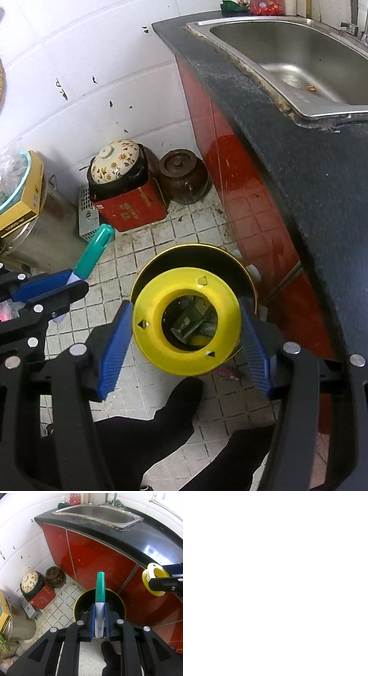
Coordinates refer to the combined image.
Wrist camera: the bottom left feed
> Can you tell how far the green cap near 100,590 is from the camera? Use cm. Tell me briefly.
About 12 centimeters.
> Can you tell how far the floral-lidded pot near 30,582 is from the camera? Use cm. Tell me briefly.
About 61 centimeters.
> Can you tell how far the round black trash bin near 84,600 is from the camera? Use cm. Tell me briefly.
About 47 centimeters.
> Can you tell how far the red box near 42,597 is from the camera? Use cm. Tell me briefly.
About 73 centimeters.
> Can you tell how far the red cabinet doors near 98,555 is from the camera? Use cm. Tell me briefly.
About 37 centimeters.
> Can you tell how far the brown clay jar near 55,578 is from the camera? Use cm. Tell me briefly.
About 82 centimeters.
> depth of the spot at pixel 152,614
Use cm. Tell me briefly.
Depth: 40 centimeters.
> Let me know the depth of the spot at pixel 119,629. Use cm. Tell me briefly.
Close to 7 centimeters.
